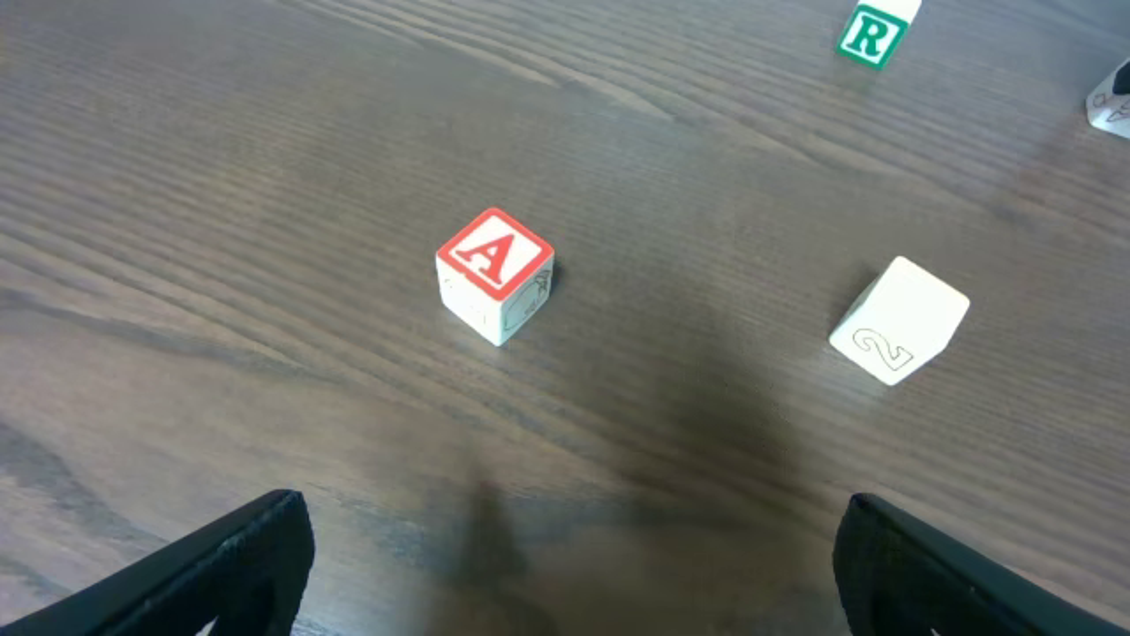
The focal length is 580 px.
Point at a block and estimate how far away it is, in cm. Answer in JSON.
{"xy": [904, 317], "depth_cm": 20.1}
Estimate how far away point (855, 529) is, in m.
0.090
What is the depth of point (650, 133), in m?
0.279
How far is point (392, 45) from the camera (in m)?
0.294
